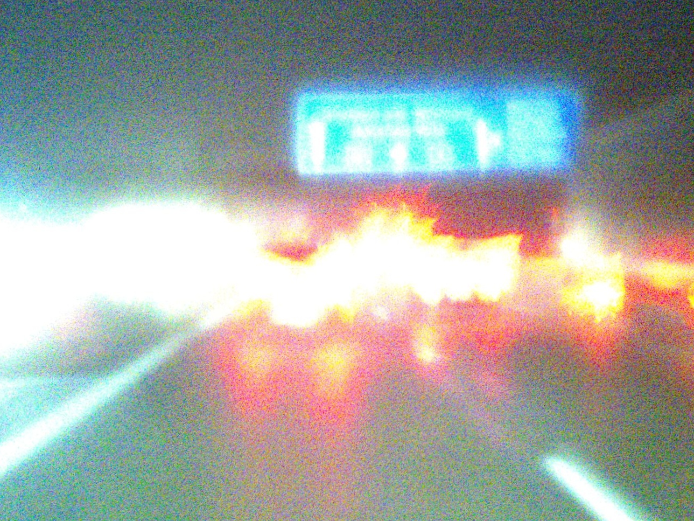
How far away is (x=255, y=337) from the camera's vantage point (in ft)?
93.2

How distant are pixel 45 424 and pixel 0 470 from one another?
301 centimetres

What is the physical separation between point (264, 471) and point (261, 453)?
98 cm

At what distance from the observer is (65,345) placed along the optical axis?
22.4 m

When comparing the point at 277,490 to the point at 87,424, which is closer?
the point at 277,490

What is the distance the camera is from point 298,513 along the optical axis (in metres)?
10.7

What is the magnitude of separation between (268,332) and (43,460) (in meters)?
14.7

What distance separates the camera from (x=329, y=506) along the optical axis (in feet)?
35.0

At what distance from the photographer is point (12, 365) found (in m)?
18.9

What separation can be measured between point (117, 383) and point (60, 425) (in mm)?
4356

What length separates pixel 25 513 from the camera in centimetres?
1044

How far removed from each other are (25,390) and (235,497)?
7.79 metres

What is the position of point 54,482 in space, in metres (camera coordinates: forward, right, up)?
(11.70, -1.86, -1.40)

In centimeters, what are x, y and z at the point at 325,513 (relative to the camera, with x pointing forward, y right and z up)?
(1049, -12, -143)

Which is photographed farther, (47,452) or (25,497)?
(47,452)

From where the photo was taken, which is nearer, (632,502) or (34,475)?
(632,502)

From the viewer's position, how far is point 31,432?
14350 mm

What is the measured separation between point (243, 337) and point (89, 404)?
423 inches

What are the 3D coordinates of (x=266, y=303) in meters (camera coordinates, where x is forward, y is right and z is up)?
(28.41, -1.23, -0.66)

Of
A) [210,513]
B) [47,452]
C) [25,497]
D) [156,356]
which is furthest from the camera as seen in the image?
[156,356]

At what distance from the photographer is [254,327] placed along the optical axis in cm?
2839

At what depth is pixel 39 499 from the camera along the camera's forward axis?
11.2 meters

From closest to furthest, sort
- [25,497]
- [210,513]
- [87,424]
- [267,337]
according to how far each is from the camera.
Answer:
1. [210,513]
2. [25,497]
3. [87,424]
4. [267,337]
